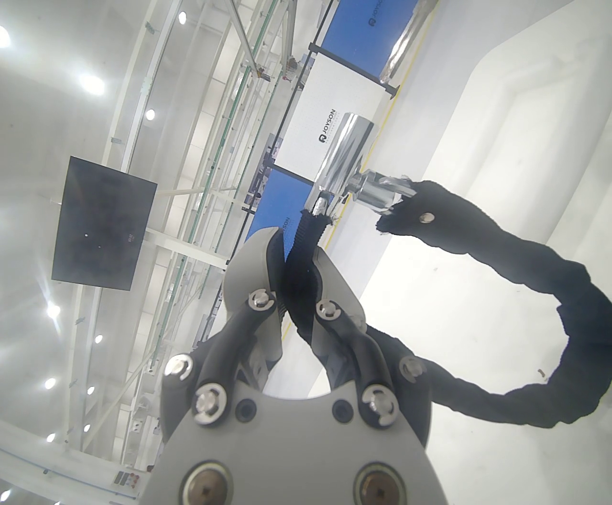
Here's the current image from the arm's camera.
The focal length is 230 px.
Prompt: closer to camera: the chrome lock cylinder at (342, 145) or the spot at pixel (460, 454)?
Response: chrome lock cylinder at (342, 145)

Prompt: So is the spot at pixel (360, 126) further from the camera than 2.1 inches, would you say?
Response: yes

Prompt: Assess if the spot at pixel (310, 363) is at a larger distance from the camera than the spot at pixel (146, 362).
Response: no

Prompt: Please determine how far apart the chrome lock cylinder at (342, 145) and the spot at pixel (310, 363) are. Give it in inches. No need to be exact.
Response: 101

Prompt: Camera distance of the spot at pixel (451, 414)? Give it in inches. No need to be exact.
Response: 11

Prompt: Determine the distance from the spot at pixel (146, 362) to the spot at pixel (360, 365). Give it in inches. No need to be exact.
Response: 245

